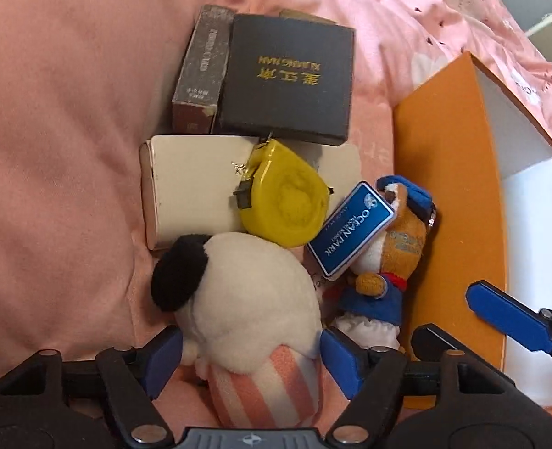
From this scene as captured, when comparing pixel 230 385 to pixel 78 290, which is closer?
pixel 78 290

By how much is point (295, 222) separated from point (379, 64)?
226mm

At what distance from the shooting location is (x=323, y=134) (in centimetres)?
19.0

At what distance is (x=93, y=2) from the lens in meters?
0.097

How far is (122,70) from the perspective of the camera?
0.400 ft

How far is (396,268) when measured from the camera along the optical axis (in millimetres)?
212

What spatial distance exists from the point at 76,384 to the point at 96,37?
0.118 m

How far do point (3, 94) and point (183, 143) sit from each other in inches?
4.31

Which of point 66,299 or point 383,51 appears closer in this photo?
point 66,299

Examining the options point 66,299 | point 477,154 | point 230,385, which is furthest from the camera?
point 477,154

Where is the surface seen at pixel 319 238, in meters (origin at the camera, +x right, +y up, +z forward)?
(0.030, -0.009, 0.232)

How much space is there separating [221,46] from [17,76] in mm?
137

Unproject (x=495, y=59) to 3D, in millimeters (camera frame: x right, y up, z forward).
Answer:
(513, 391, 609)

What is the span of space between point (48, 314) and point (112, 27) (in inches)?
4.36

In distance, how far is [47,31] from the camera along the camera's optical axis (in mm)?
78

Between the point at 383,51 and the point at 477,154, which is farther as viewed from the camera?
the point at 383,51

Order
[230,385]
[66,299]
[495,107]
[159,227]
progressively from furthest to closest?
[495,107]
[159,227]
[230,385]
[66,299]

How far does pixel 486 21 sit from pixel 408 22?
62.4 centimetres

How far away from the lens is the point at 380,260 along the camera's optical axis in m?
0.208

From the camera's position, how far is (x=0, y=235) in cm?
7.0

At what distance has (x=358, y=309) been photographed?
212mm

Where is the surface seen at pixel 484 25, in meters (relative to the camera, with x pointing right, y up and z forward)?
(0.557, 0.535, 0.668)

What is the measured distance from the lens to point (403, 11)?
1.248 feet
